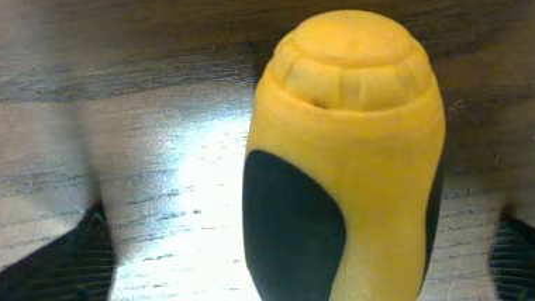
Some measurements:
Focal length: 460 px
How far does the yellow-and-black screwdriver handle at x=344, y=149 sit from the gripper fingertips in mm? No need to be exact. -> about 49 millimeters
